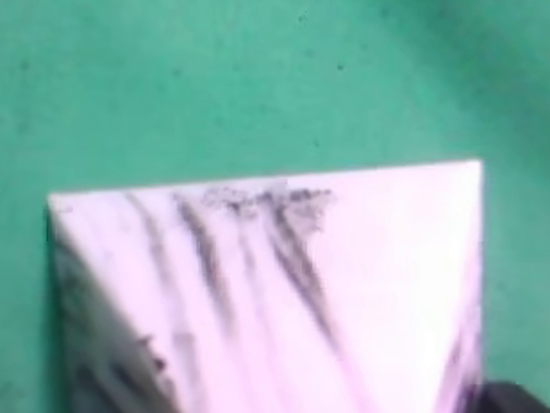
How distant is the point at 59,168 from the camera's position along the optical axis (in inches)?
4.24

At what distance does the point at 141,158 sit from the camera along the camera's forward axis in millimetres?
109

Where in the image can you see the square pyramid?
[283, 394]

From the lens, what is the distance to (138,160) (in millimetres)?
109

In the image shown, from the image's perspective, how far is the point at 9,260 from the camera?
109mm

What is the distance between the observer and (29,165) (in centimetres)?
10.7

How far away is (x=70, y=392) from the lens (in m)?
0.115

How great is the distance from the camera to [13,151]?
0.349 ft

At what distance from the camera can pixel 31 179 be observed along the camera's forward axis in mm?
107
